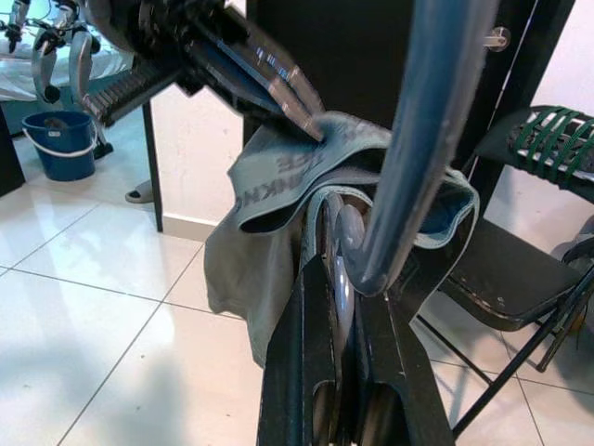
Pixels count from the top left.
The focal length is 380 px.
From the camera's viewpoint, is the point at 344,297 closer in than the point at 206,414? yep
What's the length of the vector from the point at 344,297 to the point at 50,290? 127.6 centimetres
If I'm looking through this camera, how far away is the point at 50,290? 110.1 centimetres
